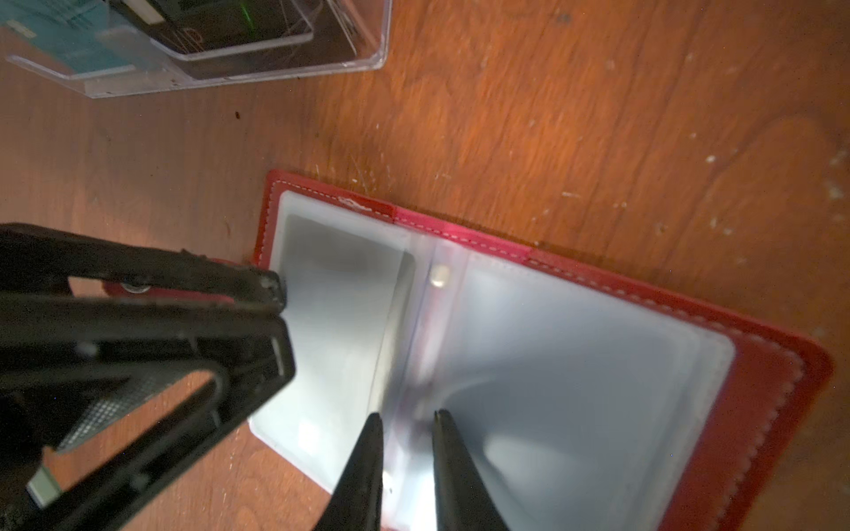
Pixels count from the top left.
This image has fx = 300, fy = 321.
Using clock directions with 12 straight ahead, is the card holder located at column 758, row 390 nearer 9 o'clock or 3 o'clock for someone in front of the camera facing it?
9 o'clock
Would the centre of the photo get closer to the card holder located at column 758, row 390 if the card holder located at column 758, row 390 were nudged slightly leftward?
yes
